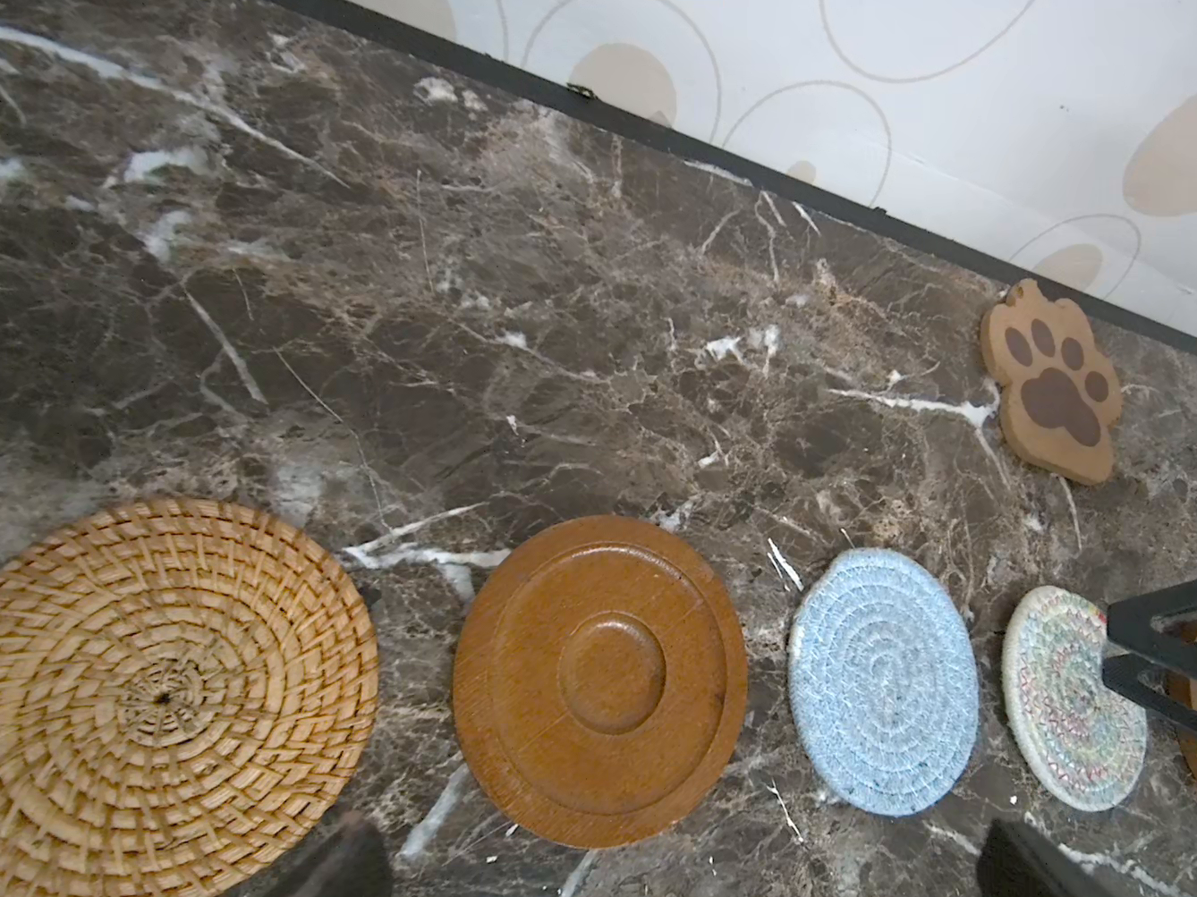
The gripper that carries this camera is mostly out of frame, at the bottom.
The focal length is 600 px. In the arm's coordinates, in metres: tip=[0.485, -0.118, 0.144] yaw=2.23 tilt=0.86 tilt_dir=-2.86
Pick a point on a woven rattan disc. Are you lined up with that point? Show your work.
Woven rattan disc: pixel (136, 723)
Going straight down, the gripper lands at: (538, 791)
Error right in the picture ≈ -0.112 m
Error up in the picture ≈ 0.021 m
Picture right, in the arm's axes = (cos(yaw), sin(yaw)) = (cos(2.23), sin(2.23)) = (-0.612, 0.790)
Picture up, in the arm's axes = (-sin(yaw), cos(yaw)) = (-0.790, -0.612)
Move = error right * picture right + error up * picture up = -0.112 * (-0.612, 0.790) + 0.021 * (-0.790, -0.612) = (0.052, -0.101) m
Target = tip + move = (0.485, -0.118) + (0.052, -0.101) = (0.537, -0.219) m
Distance to move = sqrt(0.052^2 + (-0.101)^2) = 0.114 m
Lined up (within 0.02 m)? 0.114 >= 0.02, so no
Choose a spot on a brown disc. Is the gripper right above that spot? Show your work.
Brown disc: pixel (601, 663)
Going straight down, the gripper lands at: (538, 791)
Error right in the picture ≈ 0.020 m
Error up in the picture ≈ 0.040 m
Picture right, in the arm's axes = (cos(yaw), sin(yaw)) = (cos(2.23), sin(2.23)) = (-0.612, 0.790)
Picture up, in the arm's axes = (-sin(yaw), cos(yaw)) = (-0.790, -0.612)
Move = error right * picture right + error up * picture up = 0.020 * (-0.612, 0.790) + 0.040 * (-0.790, -0.612) = (-0.044, -0.009) m
Target = tip + move = (0.485, -0.118) + (-0.044, -0.009) = (0.441, -0.127) m
Distance to move = sqrt((-0.044)^2 + (-0.009)^2) = 0.045 m
Lined up (within 0.02 m)? 0.045 >= 0.02, so no
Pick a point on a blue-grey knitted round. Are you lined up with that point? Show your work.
Blue-grey knitted round: pixel (882, 655)
Going straight down, the gripper lands at: (538, 791)
Error right in the picture ≈ 0.151 m
Error up in the picture ≈ 0.048 m
Picture right, in the arm's axes = (cos(yaw), sin(yaw)) = (cos(2.23), sin(2.23)) = (-0.612, 0.790)
Picture up, in the arm's axes = (-sin(yaw), cos(yaw)) = (-0.790, -0.612)
Move = error right * picture right + error up * picture up = 0.151 * (-0.612, 0.790) + 0.048 * (-0.790, -0.612) = (-0.130, 0.090) m
Target = tip + move = (0.485, -0.118) + (-0.130, 0.090) = (0.355, -0.028) m
Distance to move = sqrt((-0.130)^2 + 0.090^2) = 0.158 m
Lined up (within 0.02 m)? 0.158 >= 0.02, so no
